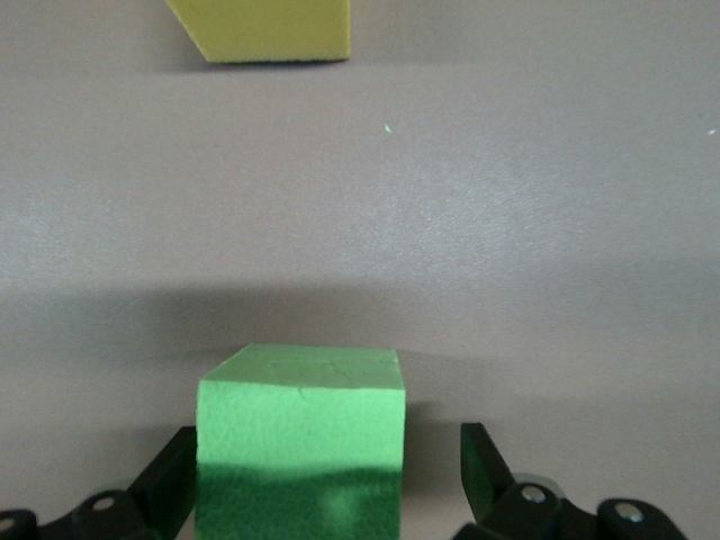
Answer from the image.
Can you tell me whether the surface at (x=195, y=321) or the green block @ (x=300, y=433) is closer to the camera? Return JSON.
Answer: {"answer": "green block @ (x=300, y=433)"}
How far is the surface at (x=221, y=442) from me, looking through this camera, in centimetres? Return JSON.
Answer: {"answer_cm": 12.3}
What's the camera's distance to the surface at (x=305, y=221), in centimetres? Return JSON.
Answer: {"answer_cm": 17.6}
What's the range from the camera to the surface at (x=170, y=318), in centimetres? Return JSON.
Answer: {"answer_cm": 17.5}
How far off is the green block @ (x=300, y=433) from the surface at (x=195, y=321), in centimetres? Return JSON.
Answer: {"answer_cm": 7.6}
